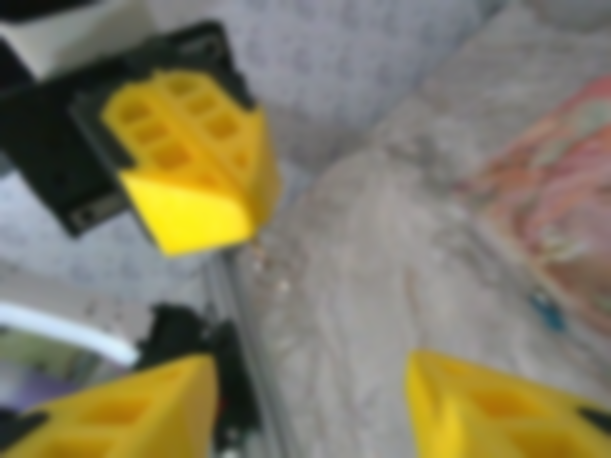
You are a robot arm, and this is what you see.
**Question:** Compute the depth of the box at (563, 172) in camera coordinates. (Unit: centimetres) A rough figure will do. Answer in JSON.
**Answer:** {"answer_cm": 30}

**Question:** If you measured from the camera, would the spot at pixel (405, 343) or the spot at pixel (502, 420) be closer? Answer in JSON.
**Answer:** {"answer": "spot at pixel (502, 420)"}

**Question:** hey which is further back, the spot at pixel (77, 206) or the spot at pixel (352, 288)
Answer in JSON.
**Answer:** {"answer": "spot at pixel (352, 288)"}

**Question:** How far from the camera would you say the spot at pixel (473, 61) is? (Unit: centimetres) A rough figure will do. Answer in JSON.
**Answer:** {"answer_cm": 63}

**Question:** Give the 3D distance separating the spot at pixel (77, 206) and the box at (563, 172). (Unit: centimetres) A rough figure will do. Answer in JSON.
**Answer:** {"answer_cm": 34}

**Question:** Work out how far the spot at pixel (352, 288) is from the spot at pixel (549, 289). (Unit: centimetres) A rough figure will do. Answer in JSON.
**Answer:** {"answer_cm": 26}

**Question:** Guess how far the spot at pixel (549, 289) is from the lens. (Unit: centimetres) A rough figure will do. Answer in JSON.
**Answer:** {"answer_cm": 26}

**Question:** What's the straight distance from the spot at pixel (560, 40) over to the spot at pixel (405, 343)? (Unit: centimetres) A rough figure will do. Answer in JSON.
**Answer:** {"answer_cm": 49}

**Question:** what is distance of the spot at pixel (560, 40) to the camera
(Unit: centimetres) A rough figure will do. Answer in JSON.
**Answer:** {"answer_cm": 53}

